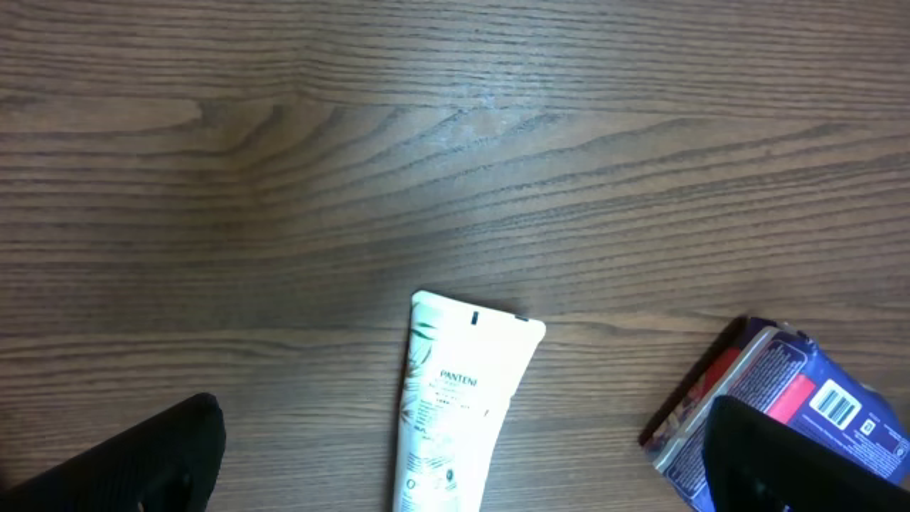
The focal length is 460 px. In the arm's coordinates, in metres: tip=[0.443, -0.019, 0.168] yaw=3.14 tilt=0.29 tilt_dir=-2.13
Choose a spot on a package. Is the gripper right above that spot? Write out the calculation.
Package: pixel (772, 369)
Going straight down, the gripper lands at: (408, 252)
Error right in the picture ≈ 0.206 m
Error up in the picture ≈ -0.065 m
Picture right, in the arm's axes = (cos(yaw), sin(yaw)) = (cos(3.14), sin(3.14)) = (-1.000, 0.002)
Picture up, in the arm's axes = (-sin(yaw), cos(yaw)) = (-0.002, -1.000)
Move = error right * picture right + error up * picture up = 0.206 * (-1.000, 0.002) + (-0.065) * (-0.002, -1.000) = (-0.206, 0.065) m
Target = tip + move = (0.443, -0.019) + (-0.206, 0.065) = (0.237, 0.046) m
Distance to move = sqrt((-0.206)^2 + 0.065^2) = 0.216 m
Lined up (within 0.02 m)? 0.216 >= 0.02, so no
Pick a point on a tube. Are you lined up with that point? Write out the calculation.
Tube: pixel (472, 346)
Going straight down, the gripper lands at: (408, 252)
Error right in the picture ≈ 0.034 m
Error up in the picture ≈ -0.051 m
Picture right, in the arm's axes = (cos(yaw), sin(yaw)) = (cos(3.14), sin(3.14)) = (-1.000, 0.002)
Picture up, in the arm's axes = (-sin(yaw), cos(yaw)) = (-0.002, -1.000)
Move = error right * picture right + error up * picture up = 0.034 * (-1.000, 0.002) + (-0.051) * (-0.002, -1.000) = (-0.034, 0.051) m
Target = tip + move = (0.443, -0.019) + (-0.034, 0.051) = (0.409, 0.032) m
Distance to move = sqrt((-0.034)^2 + 0.051^2) = 0.061 m
Lined up (within 0.02 m)? 0.061 >= 0.02, so no
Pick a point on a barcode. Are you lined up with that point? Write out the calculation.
Barcode: pixel (832, 403)
Going straight down, the gripper lands at: (408, 252)
Error right in the picture ≈ 0.236 m
Error up in the picture ≈ -0.082 m
Picture right, in the arm's axes = (cos(yaw), sin(yaw)) = (cos(3.14), sin(3.14)) = (-1.000, 0.002)
Picture up, in the arm's axes = (-sin(yaw), cos(yaw)) = (-0.002, -1.000)
Move = error right * picture right + error up * picture up = 0.236 * (-1.000, 0.002) + (-0.082) * (-0.002, -1.000) = (-0.236, 0.082) m
Target = tip + move = (0.443, -0.019) + (-0.236, 0.082) = (0.207, 0.063) m
Distance to move = sqrt((-0.236)^2 + 0.082^2) = 0.250 m
Lined up (within 0.02 m)? 0.250 >= 0.02, so no
